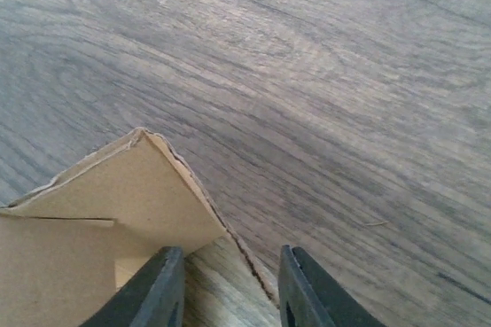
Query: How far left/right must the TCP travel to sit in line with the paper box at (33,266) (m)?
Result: left by 0.063
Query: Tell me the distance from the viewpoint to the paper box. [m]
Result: 0.110
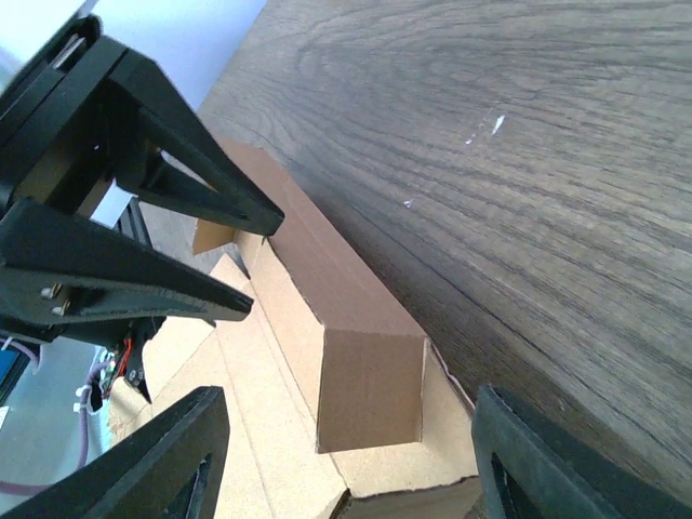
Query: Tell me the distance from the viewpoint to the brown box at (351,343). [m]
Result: 0.137
